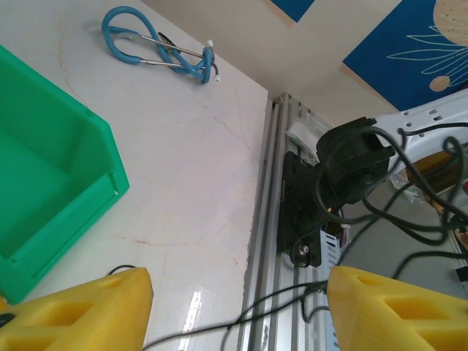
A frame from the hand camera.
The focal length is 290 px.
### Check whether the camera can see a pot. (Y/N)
N.

### Locate the green bin and estimate the distance from the camera (m). Not visible? Then just say 'skip'.
74,234, 0.21 meters

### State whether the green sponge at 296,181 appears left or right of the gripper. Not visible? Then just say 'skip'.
skip

